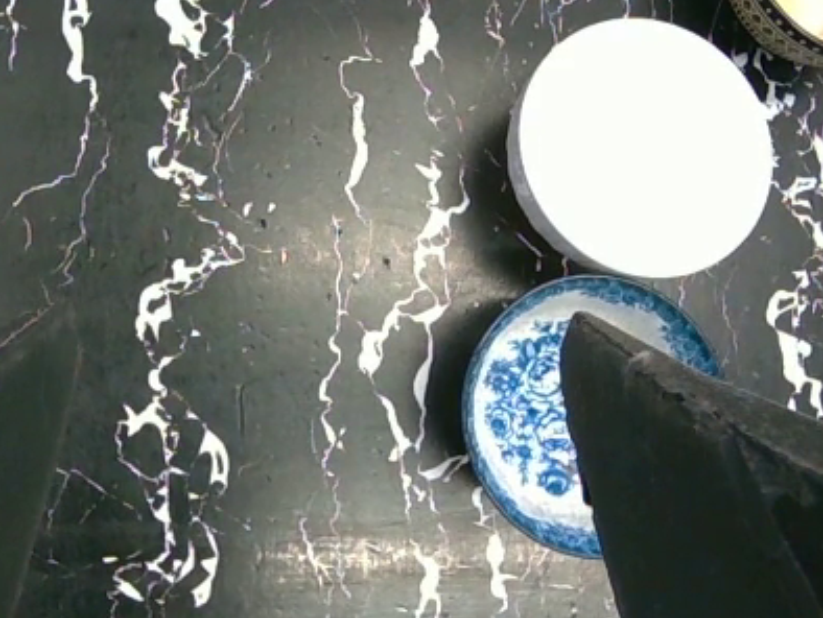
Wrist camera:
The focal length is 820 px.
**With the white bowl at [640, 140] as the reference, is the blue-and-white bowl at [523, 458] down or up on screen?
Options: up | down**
down

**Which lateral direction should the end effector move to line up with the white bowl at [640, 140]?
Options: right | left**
right

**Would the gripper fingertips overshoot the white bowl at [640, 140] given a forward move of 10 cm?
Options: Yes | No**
No

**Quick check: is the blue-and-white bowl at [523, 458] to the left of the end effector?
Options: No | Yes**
No

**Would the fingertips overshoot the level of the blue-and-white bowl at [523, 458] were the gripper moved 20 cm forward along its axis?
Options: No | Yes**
Yes

